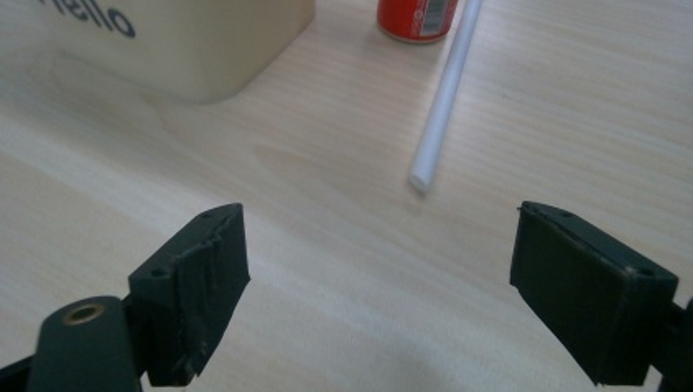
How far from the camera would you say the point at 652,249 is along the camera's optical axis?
177mm

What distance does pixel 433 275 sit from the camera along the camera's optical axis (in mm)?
164

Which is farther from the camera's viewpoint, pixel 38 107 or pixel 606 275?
pixel 38 107

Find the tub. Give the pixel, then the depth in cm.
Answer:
[186,38], 18.0 cm

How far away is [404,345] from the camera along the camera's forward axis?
0.479 feet

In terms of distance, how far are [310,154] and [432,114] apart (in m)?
0.079

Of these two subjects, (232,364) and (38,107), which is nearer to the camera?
(232,364)

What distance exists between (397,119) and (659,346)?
172 mm

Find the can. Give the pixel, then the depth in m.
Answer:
(415,17), 0.240 m

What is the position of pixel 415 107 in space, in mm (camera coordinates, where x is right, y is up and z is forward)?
(43, 55, 224)

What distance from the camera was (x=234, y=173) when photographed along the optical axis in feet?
0.620

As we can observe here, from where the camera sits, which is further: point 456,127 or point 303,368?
point 456,127

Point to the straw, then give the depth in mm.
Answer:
(446, 89), 231 mm

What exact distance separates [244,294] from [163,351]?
91 millimetres

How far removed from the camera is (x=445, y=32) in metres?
0.258

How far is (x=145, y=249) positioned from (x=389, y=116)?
0.491 feet

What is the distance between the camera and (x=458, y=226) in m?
0.179

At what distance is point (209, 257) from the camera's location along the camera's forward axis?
0.073 metres

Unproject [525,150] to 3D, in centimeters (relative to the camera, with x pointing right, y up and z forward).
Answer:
(10.6, 2.7, 21.0)

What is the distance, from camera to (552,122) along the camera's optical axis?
224 mm
